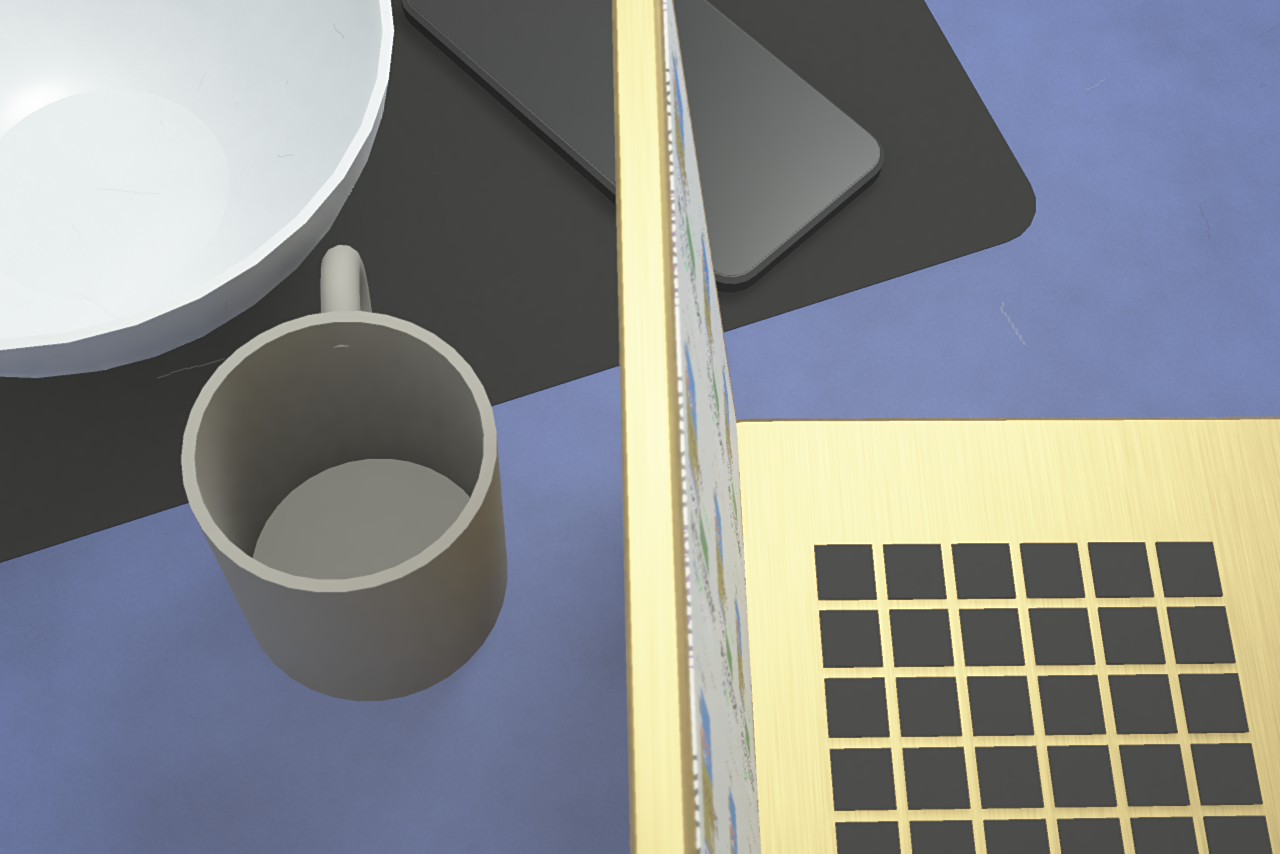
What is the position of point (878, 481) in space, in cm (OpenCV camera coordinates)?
(6.7, 1.5, 46.9)

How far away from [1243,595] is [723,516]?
183mm

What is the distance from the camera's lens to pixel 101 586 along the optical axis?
459 millimetres

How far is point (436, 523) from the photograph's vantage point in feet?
1.528

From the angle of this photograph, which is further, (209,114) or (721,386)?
(209,114)

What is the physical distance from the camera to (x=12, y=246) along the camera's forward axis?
19.71 inches

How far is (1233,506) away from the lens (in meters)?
0.470

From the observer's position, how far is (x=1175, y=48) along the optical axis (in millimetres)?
558

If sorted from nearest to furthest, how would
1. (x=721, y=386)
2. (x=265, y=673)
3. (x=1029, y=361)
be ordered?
(x=721, y=386), (x=265, y=673), (x=1029, y=361)

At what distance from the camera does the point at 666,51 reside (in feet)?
0.932

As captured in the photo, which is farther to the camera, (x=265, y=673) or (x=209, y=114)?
(x=209, y=114)

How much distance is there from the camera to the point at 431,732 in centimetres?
44.4

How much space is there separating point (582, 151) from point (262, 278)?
0.420 feet

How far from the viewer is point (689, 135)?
1.087 feet

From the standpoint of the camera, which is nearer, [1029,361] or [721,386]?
[721,386]

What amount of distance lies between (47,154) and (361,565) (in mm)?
171

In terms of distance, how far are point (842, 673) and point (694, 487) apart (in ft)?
0.624

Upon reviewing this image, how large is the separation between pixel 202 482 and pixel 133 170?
0.526ft

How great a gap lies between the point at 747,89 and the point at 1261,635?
22.6 cm

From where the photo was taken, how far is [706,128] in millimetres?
525

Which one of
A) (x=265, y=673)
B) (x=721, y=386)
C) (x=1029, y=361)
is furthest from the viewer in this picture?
(x=1029, y=361)

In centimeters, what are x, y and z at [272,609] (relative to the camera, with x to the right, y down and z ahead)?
(-8.7, 4.3, 39.4)

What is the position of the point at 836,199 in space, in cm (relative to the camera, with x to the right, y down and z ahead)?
(6.0, -7.0, 51.5)
